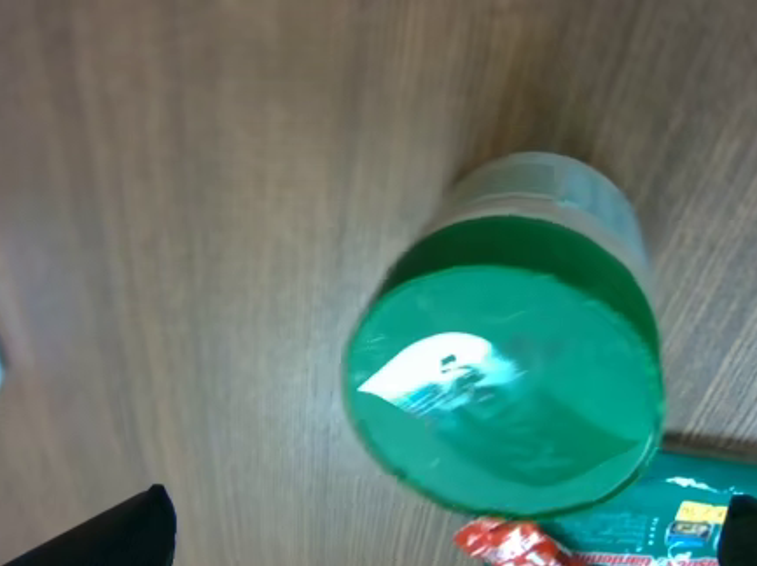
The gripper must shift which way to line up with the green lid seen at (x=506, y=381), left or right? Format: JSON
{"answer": "right"}
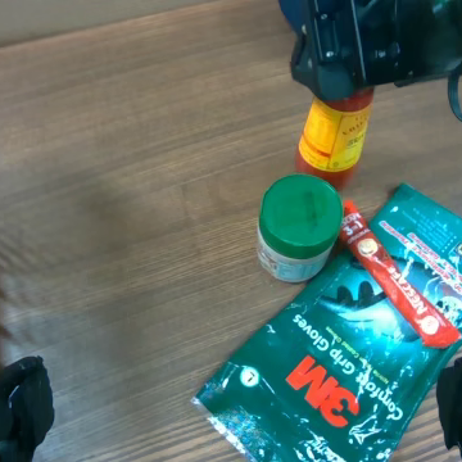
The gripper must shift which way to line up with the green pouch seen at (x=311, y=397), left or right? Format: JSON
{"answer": "right"}
